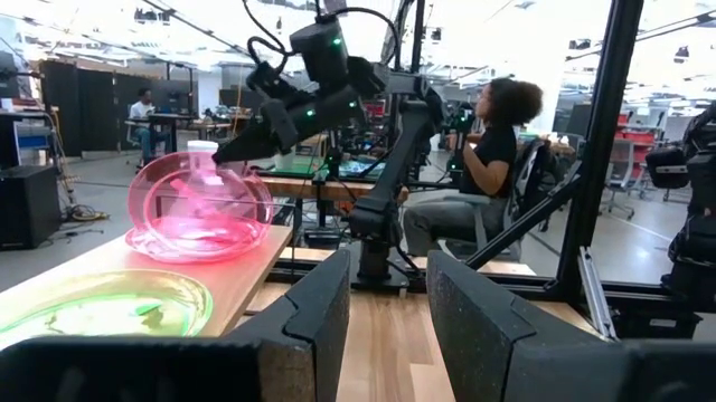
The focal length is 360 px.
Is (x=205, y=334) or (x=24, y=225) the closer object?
(x=205, y=334)

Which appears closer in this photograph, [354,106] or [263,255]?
[263,255]

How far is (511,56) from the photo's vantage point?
4537mm

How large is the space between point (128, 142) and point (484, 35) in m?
5.091

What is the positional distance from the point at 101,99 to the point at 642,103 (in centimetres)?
739.2

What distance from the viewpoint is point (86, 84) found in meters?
4.883

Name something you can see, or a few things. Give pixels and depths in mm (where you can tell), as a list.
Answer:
- person [491, 145]
- pink plate [168, 242]: 418 mm

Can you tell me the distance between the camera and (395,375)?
456 millimetres

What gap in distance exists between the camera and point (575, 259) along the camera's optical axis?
65.4 centimetres

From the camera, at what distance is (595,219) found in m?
0.639

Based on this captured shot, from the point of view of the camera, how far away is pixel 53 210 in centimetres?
306.2

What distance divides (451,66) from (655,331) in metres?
4.590

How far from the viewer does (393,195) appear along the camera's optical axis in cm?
67.2

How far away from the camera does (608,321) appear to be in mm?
591

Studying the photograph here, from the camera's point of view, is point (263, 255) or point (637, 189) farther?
point (637, 189)

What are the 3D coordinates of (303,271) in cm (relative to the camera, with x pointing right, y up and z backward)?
(-10.9, -13.2, -69.9)

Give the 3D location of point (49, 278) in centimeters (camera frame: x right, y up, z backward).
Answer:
(-28.8, -7.0, -33.1)

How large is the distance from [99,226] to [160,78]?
8.712 ft
